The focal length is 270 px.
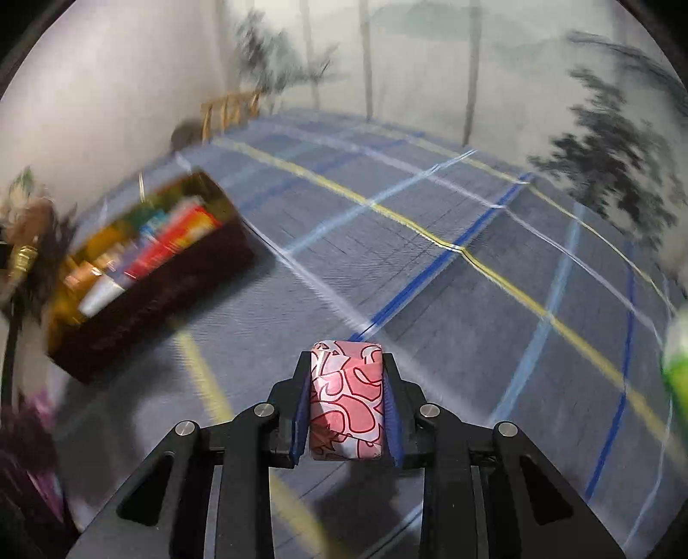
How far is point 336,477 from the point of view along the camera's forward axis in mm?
115

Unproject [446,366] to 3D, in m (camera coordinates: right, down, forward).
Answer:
(0.063, 0.047, 0.152)

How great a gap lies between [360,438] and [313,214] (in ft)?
0.726

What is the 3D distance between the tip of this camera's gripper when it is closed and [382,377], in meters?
0.029

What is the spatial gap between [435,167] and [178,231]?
1.075 feet

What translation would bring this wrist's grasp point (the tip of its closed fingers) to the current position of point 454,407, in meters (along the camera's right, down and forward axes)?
(0.062, 0.031, 0.005)

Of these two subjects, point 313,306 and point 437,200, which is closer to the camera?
point 313,306

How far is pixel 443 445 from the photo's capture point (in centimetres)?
6.0

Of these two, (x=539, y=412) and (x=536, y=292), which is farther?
(x=536, y=292)

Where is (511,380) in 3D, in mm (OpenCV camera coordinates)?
(108, 57, 139)

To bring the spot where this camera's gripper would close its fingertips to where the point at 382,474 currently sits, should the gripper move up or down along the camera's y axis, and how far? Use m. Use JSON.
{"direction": "down", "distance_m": 0.061}

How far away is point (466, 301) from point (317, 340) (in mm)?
111

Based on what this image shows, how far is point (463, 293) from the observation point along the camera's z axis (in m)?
0.186

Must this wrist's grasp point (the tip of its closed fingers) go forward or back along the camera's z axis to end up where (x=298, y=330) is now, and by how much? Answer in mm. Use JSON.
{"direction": "forward", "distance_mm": 47}

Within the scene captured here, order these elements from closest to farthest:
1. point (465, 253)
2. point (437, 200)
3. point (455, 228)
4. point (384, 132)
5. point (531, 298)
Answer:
point (531, 298) < point (465, 253) < point (455, 228) < point (437, 200) < point (384, 132)

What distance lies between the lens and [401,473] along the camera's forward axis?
0.114 meters

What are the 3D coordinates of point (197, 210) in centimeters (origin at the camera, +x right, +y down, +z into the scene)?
(-15.4, -8.5, 23.5)

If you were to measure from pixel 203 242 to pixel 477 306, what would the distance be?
8.33 inches

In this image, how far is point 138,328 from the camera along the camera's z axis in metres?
0.173

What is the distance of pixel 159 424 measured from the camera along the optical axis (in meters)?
0.132

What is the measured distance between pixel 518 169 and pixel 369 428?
450 millimetres

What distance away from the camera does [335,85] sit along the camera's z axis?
1089mm

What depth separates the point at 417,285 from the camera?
0.634 feet

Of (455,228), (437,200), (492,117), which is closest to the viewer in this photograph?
(455,228)

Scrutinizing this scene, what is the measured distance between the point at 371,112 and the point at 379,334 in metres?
1.249

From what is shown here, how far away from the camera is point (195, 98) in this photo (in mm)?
2041

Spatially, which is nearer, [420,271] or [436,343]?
[436,343]
